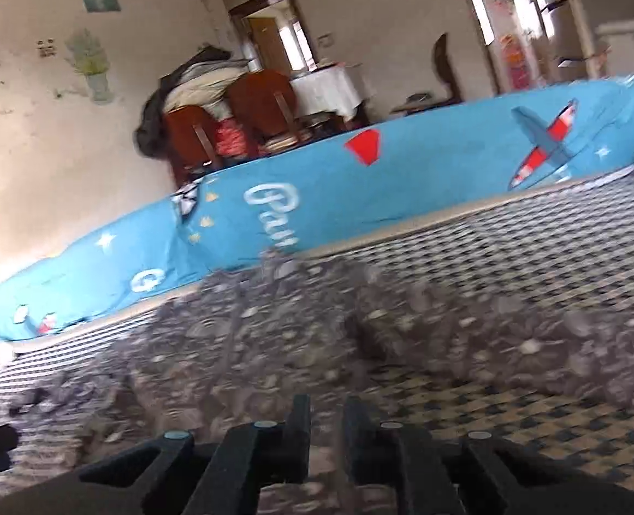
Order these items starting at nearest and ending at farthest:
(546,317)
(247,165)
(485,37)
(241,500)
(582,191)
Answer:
(241,500) < (546,317) < (582,191) < (247,165) < (485,37)

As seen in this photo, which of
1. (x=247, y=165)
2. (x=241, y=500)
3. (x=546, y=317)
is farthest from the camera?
(x=247, y=165)

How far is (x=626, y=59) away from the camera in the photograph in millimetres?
1299

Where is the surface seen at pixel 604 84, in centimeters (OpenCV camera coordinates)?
(51.4, -33.6, 56.1)

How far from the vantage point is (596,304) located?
0.33 m

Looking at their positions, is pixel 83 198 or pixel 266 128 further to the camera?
pixel 266 128

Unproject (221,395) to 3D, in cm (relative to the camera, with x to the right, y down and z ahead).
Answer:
(-9.4, 13.2, 37.3)

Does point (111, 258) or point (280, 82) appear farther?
point (280, 82)

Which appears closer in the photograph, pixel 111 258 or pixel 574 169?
pixel 574 169

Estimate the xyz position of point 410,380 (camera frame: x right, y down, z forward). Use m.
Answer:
(0.084, 0.109, 0.346)

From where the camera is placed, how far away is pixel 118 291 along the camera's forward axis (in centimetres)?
76.6

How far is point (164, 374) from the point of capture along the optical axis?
467mm

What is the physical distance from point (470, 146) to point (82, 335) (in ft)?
2.69

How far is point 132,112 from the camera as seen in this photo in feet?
6.71

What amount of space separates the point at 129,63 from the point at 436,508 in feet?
8.60

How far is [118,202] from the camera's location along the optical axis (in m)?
1.84

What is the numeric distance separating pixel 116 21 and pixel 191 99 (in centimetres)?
95.7

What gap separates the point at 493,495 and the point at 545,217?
554 millimetres

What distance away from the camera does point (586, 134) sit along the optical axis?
581 millimetres

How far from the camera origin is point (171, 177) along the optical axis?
2.22m

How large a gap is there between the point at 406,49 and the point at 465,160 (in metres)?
3.48

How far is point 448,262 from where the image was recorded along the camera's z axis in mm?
509

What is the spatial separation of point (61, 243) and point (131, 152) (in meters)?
0.70
